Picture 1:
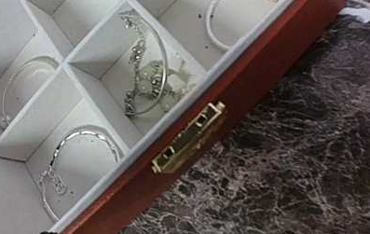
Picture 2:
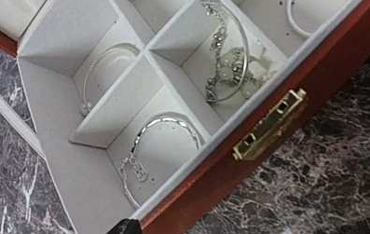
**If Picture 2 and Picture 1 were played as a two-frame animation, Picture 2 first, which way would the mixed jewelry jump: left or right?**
left

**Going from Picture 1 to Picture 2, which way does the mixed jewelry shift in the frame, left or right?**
right

